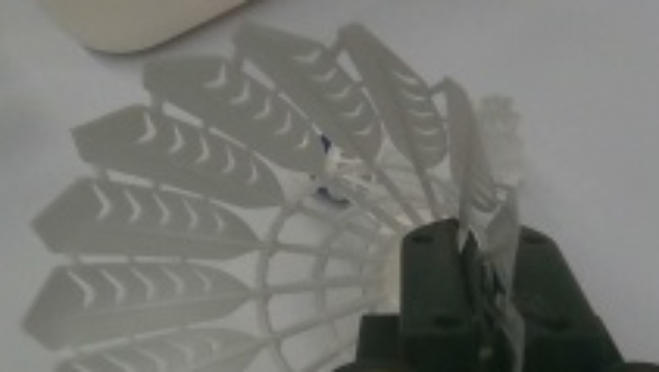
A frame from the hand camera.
> Locate a shuttlecock and estimate the distance from the camera (mm). (Use "unknown" if it's out of view.)
<213, 245>, 151 mm
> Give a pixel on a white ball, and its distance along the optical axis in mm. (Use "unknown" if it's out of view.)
unknown
